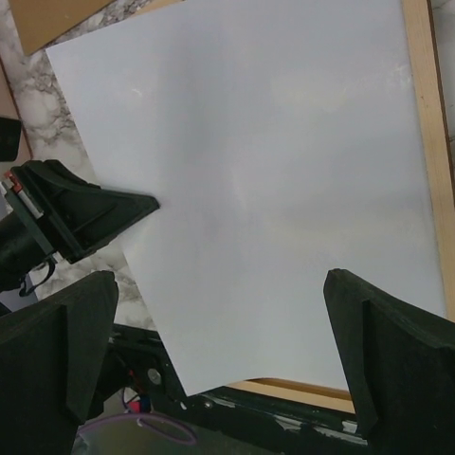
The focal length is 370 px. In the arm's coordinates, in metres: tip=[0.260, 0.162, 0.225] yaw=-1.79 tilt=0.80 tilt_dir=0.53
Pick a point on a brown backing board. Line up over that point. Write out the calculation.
Brown backing board: pixel (310, 395)
Going straight down, the gripper lands at: (372, 187)
Gap right in the picture ≈ -0.038 m
Gap up in the picture ≈ -0.226 m
Picture right, in the arm's axes = (cos(yaw), sin(yaw)) = (cos(-1.79), sin(-1.79)) = (-0.217, -0.976)
Picture up, in the arm's axes = (-sin(yaw), cos(yaw)) = (0.976, -0.217)
Move = gap right * picture right + gap up * picture up = -0.038 * (-0.217, -0.976) + (-0.226) * (0.976, -0.217) = (-0.212, 0.086) m
New position = tip + move = (0.260, 0.162) + (-0.212, 0.086) = (0.048, 0.248) m
Distance to move = sqrt((-0.212)^2 + 0.086^2) = 0.229 m
Lined up before the move (within 0.02 m)? 0.229 >= 0.02, so no
